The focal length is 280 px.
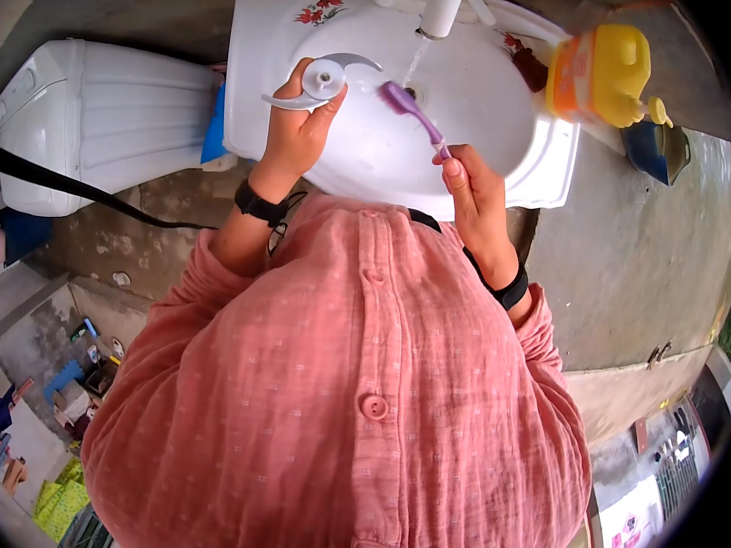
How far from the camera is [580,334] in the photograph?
140.7 centimetres

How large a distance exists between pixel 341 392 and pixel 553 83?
49.1 cm

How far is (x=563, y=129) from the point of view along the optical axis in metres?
0.35

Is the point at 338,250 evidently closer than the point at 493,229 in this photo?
Yes

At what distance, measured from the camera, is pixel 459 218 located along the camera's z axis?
0.25 meters

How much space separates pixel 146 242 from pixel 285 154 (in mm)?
1671

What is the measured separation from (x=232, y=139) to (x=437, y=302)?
1.347 feet

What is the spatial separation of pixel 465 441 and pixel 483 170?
212 millimetres

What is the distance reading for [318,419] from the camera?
14.2 cm

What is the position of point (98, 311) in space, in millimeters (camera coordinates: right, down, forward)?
(-1968, 333, 1372)

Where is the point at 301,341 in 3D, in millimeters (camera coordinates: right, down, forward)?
(-38, 41, 162)

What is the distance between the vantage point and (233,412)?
0.13m

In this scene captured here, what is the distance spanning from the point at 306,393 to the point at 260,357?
1.36 inches

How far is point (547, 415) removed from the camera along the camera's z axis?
0.17m

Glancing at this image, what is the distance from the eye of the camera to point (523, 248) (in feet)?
3.96

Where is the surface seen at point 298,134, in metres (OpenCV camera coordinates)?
(-0.053, -0.116, 0.208)

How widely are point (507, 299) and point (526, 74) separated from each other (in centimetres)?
36.2

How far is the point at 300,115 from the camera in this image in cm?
19.9

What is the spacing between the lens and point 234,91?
34.9 centimetres

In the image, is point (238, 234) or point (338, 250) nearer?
point (338, 250)
